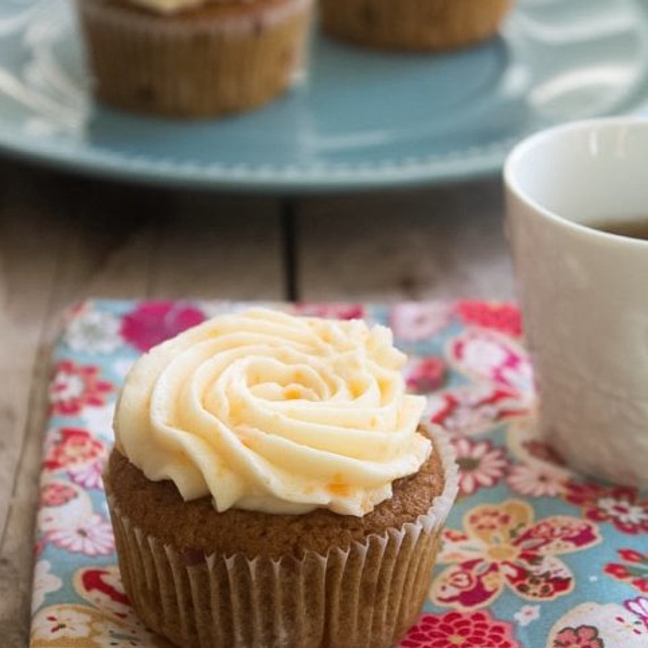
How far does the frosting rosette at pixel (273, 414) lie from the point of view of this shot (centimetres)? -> 42.0 centimetres
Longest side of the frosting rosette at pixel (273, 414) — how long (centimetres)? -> 6.0 centimetres
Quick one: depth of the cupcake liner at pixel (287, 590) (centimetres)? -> 42.0 centimetres
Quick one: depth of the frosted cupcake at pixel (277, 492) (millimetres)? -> 413 millimetres
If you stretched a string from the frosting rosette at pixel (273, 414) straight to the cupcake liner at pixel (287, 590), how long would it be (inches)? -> 1.4 inches
